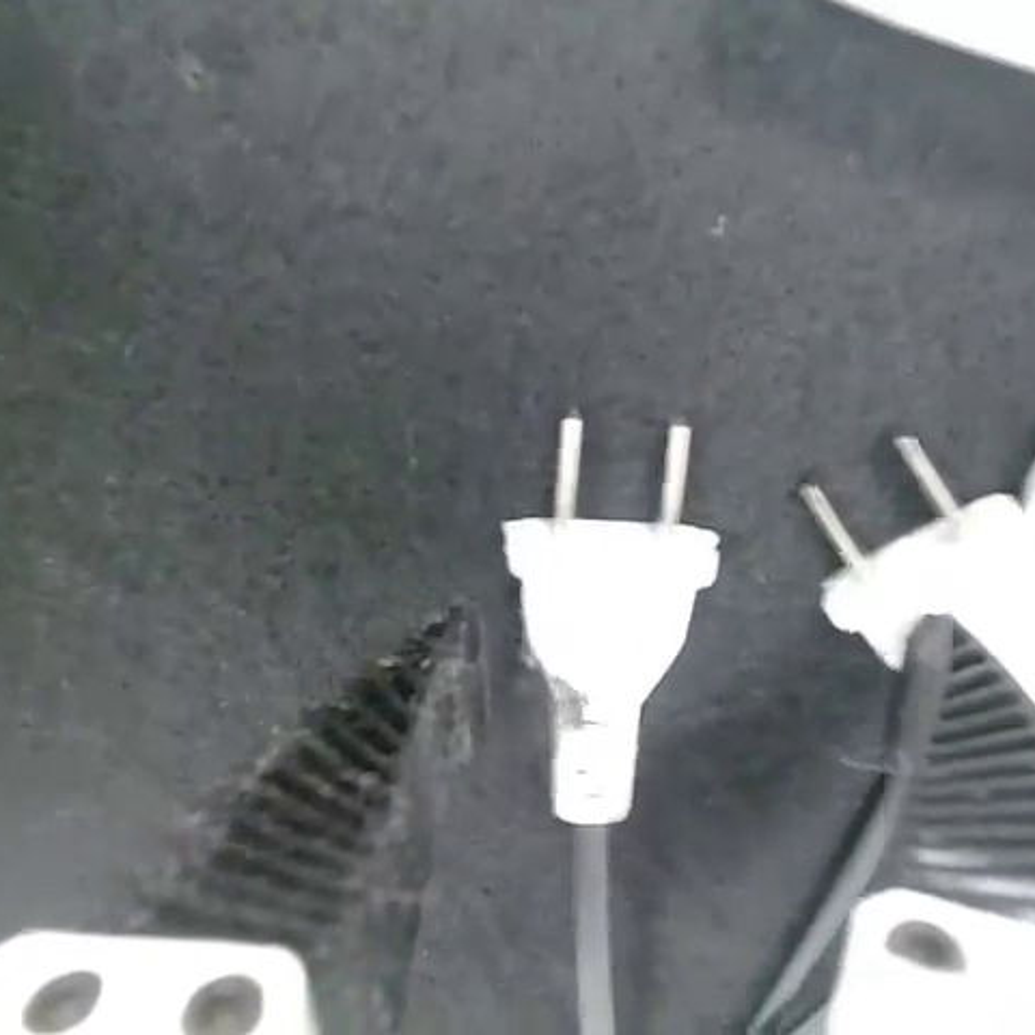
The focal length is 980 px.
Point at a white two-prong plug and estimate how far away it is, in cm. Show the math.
Pixel: (609, 587)
Edges: (527, 631), (695, 600)
Size in pixels = sqrt((695 - 527)^2 + (631 - 600)^2) = 171 px
Real size ≈ 2.1 cm
Distance from the camera = focal length * real size / size in pixels = 980 * 2.1 / 171 = 12.0 cm
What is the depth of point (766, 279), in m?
0.100
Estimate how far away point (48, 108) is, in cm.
9.5
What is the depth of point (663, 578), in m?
0.115
